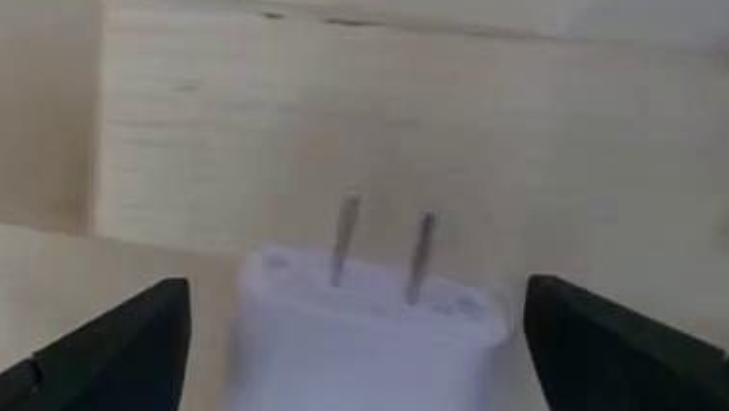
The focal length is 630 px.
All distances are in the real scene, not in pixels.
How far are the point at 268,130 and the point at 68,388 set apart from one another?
62 millimetres

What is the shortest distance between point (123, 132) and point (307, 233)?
0.04m

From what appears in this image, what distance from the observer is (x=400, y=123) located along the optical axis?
0.372ft

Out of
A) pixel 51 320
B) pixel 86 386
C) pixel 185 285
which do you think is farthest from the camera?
pixel 51 320

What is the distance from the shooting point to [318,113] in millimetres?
113

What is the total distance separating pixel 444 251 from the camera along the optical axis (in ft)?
0.39

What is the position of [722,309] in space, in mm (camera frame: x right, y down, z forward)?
(64, 19, 120)

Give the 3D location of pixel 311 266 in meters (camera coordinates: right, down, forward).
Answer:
(-0.010, 0.011, 0.115)

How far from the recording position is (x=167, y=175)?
116mm

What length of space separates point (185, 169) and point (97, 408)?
0.06 m

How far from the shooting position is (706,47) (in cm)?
11.0

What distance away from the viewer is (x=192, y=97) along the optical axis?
0.11m

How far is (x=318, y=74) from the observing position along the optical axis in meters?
0.11

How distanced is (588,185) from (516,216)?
0.01 m

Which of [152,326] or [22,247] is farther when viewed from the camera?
[22,247]

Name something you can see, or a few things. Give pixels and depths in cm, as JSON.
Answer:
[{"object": "white two-pronged plug block", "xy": [355, 377], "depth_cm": 10.6}]

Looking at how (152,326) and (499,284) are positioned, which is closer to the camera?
(152,326)

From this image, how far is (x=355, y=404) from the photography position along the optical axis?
0.11 m
